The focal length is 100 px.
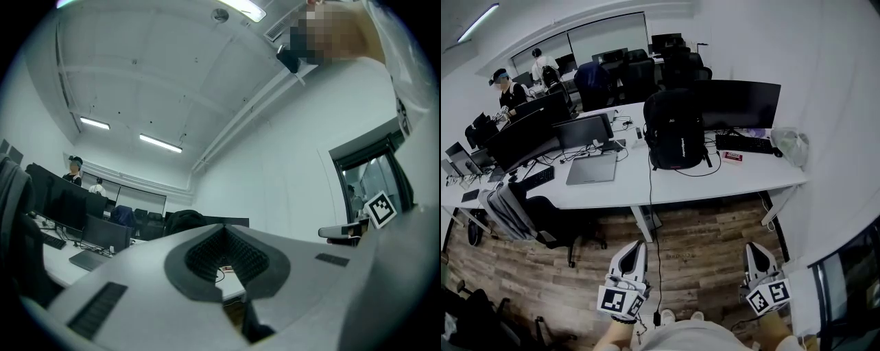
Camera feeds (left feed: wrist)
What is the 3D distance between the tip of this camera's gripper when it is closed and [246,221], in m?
1.174

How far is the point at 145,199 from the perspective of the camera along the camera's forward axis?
3.014 m

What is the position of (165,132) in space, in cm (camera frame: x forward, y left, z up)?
(256.8, 152.5, 119.4)

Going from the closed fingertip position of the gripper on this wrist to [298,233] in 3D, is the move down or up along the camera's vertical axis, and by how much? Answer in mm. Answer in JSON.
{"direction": "down", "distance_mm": 539}

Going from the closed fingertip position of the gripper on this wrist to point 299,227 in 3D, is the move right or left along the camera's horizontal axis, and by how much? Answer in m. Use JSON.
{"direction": "right", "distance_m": 0.777}

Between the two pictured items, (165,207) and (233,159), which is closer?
(233,159)

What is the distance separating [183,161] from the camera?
11.975ft

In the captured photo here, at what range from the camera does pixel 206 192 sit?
2.780 metres

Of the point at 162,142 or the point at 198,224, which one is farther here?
the point at 162,142

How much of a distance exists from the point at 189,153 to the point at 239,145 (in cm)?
180.4

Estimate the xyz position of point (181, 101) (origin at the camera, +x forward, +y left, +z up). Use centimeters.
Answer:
(184.1, 82.1, 154.1)

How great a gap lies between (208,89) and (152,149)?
2.710m

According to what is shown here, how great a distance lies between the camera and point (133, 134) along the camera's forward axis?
8.098ft

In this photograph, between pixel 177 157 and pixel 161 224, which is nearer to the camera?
pixel 161 224

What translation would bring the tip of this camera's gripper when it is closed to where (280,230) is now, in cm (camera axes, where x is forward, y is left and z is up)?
(86.1, -66.1, -56.0)

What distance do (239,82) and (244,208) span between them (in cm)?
216.8

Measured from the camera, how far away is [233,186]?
1.922 m

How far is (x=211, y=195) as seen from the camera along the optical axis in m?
2.549

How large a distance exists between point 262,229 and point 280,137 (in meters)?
1.257

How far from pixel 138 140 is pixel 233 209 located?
11.352 ft

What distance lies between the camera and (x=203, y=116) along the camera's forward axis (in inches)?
85.85

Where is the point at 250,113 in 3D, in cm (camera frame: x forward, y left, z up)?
(149.7, -48.9, 99.4)

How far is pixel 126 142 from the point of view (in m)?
2.714

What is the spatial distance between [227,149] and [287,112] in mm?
1498

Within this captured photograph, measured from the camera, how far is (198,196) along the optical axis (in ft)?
10.694

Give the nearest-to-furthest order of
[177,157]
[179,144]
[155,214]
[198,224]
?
[198,224], [155,214], [179,144], [177,157]

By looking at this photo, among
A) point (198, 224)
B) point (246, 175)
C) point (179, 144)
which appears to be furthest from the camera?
point (179, 144)
